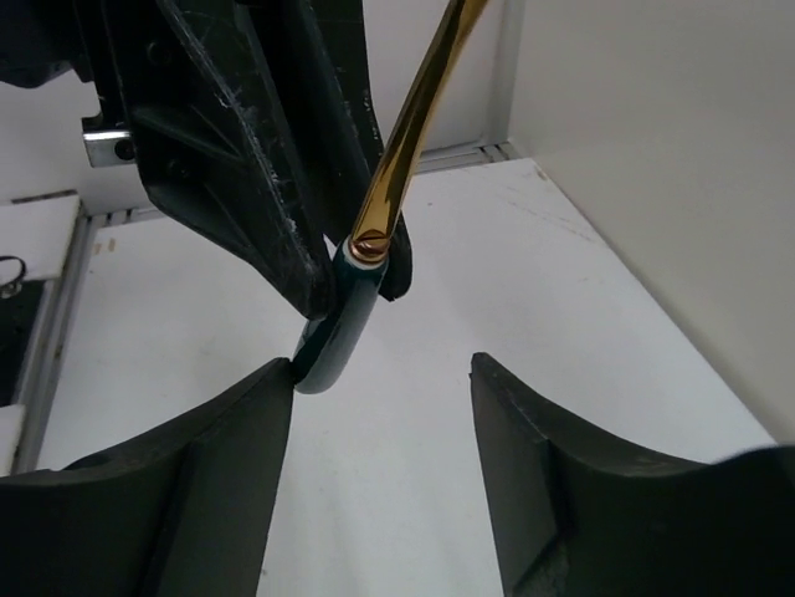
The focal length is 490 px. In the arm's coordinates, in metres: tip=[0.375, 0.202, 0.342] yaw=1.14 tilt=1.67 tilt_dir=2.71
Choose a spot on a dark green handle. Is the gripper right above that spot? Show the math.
Dark green handle: at (329, 338)
Going straight down, the gripper lands at: (382, 365)
Error right in the image ~ -0.012 m
Error up in the image ~ -0.015 m (measured in the arm's xy plane; from this camera angle, the point appears above the landing spot)
Image right, in the arm's axes = (cos(yaw), sin(yaw)) = (cos(1.14), sin(1.14)) = (0.418, 0.909)
Image up, in the arm's axes = (-sin(yaw), cos(yaw)) = (-0.909, 0.418)
Move = error right * image right + error up * image up = -0.012 * (0.418, 0.909) + (-0.015) * (-0.909, 0.418) = (0.009, -0.017) m
New position = tip + move = (0.375, 0.202) + (0.009, -0.017) = (0.384, 0.185) m
Length of the move = sqrt(0.009**2 + (-0.017)**2) = 0.019 m
Lined up (within 0.02 m)? 0.019 < 0.02, so yes
